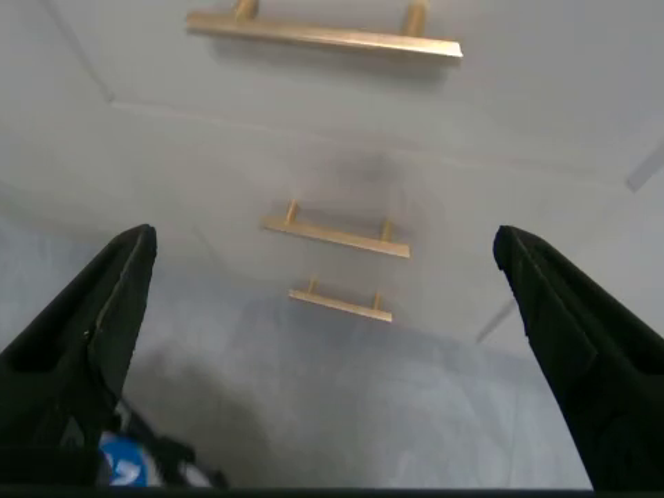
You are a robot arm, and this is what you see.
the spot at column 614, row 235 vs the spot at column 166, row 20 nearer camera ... the spot at column 166, row 20
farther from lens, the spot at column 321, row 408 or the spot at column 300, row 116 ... the spot at column 321, row 408
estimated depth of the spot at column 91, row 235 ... 83 centimeters
